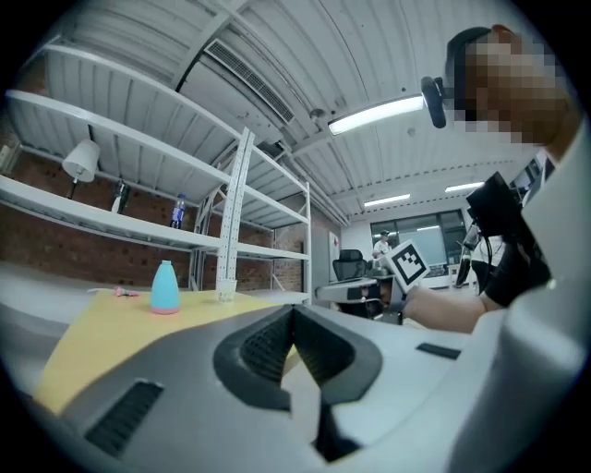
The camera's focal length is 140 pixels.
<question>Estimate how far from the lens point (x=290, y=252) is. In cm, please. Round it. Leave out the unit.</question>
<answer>125</answer>
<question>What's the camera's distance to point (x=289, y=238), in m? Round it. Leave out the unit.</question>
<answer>2.42</answer>
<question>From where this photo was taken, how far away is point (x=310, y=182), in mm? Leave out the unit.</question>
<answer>2545</answer>
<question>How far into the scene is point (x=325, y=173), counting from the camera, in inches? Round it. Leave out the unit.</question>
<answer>112</answer>
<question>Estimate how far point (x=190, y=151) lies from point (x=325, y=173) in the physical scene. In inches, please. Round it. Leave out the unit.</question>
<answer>100</answer>
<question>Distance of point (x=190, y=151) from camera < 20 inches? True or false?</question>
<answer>False</answer>
